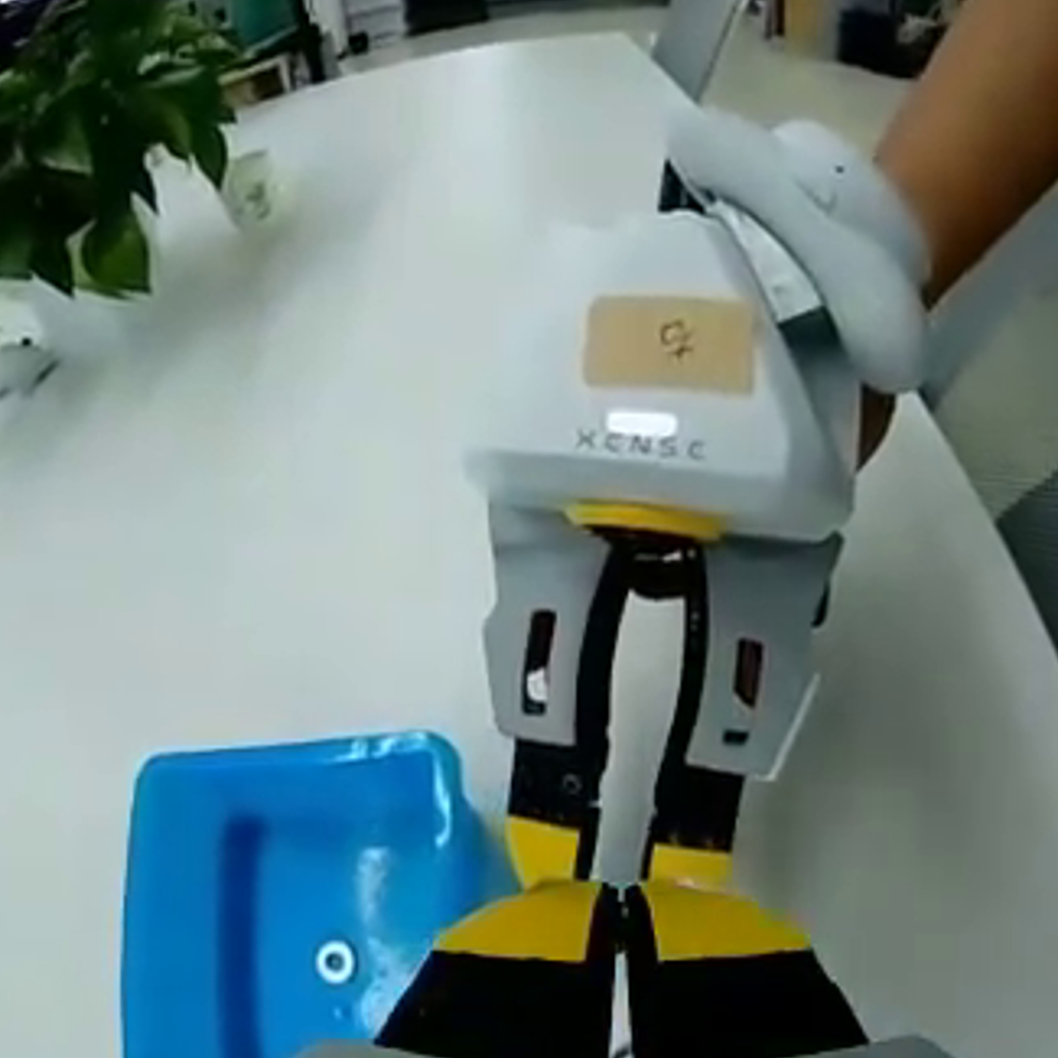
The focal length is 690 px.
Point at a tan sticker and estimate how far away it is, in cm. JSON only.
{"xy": [662, 343], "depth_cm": 9.9}
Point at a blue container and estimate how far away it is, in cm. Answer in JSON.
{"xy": [301, 870], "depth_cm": 22.0}
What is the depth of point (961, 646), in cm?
26.3
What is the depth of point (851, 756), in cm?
24.0
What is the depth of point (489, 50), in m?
1.176
